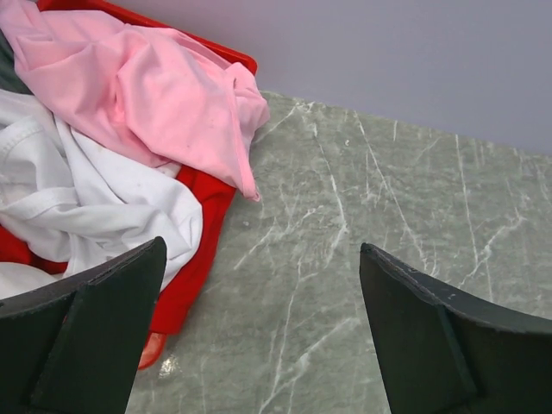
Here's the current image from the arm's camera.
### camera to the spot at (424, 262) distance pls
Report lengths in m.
0.499

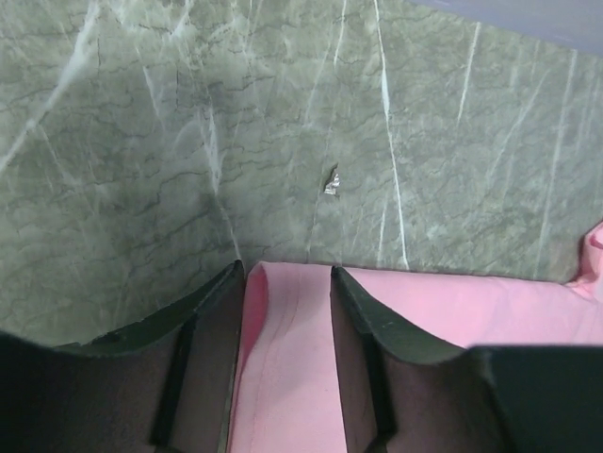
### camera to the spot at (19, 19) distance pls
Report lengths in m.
0.105

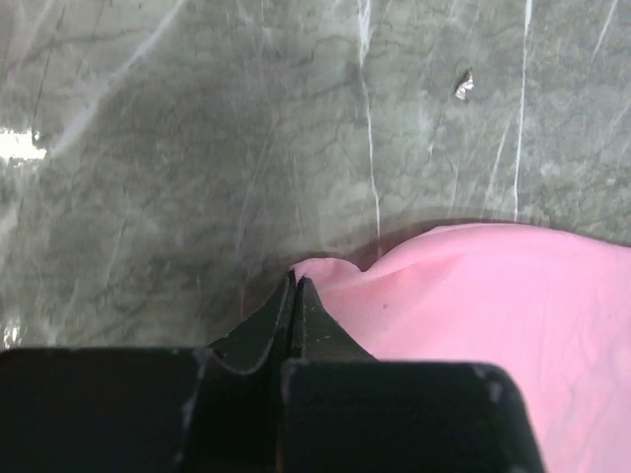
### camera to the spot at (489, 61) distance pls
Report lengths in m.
0.184

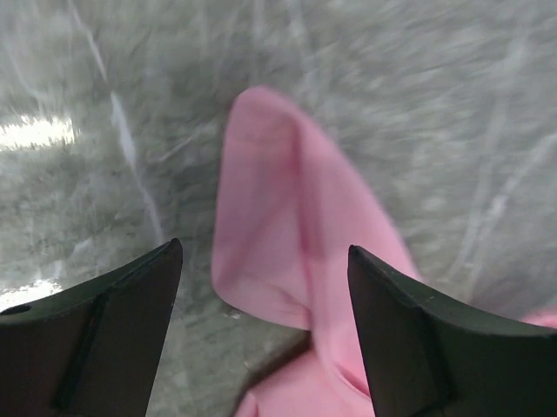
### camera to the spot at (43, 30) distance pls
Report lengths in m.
0.131

